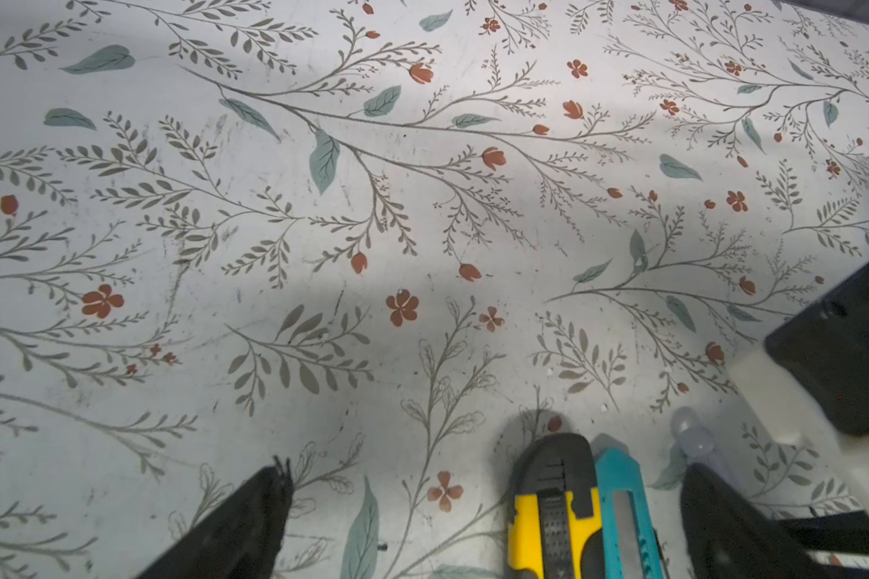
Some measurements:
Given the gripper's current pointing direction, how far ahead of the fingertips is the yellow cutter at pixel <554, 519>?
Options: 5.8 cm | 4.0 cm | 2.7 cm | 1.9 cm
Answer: 4.0 cm
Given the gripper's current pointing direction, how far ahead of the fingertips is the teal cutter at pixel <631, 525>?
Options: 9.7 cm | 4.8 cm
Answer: 4.8 cm
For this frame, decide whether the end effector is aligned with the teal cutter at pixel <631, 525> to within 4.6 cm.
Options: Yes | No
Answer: No
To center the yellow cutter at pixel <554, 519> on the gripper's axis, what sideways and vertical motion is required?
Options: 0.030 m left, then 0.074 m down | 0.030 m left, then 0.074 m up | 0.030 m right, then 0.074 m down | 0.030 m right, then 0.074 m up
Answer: 0.030 m right, then 0.074 m down
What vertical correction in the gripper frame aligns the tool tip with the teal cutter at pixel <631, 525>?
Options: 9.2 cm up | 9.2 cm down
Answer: 9.2 cm down
